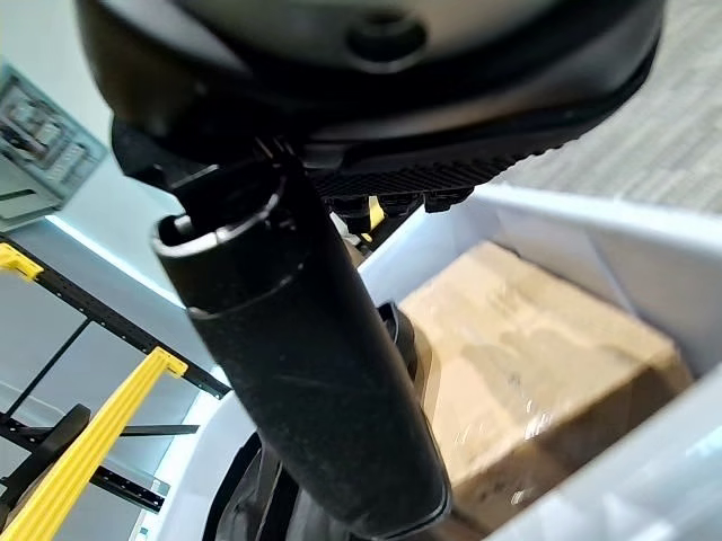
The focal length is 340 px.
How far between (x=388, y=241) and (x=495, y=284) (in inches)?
7.18

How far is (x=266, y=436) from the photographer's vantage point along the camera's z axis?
73mm

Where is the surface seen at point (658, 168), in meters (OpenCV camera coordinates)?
(0.792, -0.298, 0.911)

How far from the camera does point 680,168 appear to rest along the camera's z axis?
2.818 ft

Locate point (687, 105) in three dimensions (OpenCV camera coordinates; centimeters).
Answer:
(95.5, -51.2, 99.0)

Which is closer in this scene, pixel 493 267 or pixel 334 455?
pixel 334 455

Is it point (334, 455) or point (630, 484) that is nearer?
point (334, 455)

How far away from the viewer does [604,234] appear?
0.23 metres

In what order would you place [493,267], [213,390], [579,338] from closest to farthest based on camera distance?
1. [579,338]
2. [493,267]
3. [213,390]

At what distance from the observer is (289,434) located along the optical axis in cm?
7.2

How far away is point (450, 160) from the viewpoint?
0.202 feet

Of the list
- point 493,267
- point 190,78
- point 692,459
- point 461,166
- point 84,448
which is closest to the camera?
point 190,78

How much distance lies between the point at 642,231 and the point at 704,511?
0.14 metres

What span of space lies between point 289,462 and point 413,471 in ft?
0.10

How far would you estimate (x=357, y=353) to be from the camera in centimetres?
6.8

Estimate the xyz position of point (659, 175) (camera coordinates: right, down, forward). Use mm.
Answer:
(779, -275, 893)

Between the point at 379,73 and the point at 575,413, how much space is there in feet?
0.79

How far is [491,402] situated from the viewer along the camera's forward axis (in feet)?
0.83

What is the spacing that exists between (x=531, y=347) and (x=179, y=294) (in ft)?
0.87

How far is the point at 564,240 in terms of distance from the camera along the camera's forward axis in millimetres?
277

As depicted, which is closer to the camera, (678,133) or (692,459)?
(692,459)

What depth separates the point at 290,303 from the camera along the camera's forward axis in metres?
0.06

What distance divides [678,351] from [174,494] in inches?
21.01
